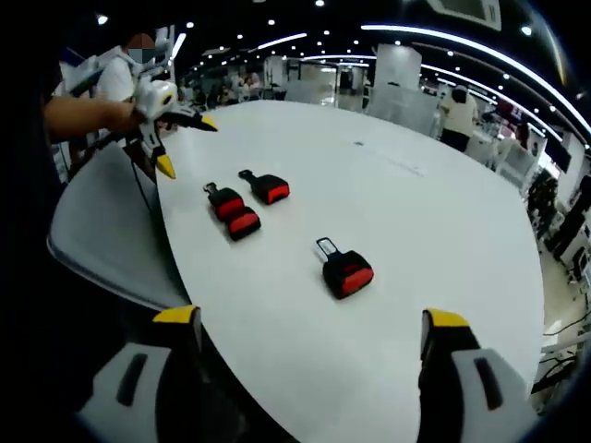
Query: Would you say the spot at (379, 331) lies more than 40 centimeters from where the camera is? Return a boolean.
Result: false
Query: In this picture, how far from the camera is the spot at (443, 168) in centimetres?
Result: 52.4 centimeters or so.
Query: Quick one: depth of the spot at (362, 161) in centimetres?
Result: 49.4 centimeters, roughly.
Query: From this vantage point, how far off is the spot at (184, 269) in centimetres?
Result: The depth is 23.9 centimeters.
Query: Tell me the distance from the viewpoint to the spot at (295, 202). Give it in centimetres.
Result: Close to 35.3 centimeters.
